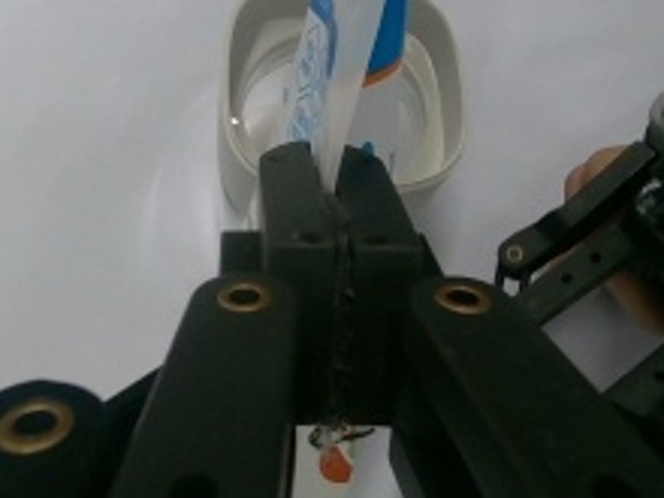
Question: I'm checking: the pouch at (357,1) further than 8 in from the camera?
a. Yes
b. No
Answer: b

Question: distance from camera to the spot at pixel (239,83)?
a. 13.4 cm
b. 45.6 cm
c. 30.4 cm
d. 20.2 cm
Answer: d

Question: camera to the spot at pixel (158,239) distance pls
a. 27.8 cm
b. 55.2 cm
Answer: a

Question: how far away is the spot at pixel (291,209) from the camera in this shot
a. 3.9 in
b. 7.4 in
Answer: a

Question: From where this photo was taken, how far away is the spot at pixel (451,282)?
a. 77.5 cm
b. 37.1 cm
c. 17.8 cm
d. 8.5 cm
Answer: d

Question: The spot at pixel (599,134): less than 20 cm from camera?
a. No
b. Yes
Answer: a

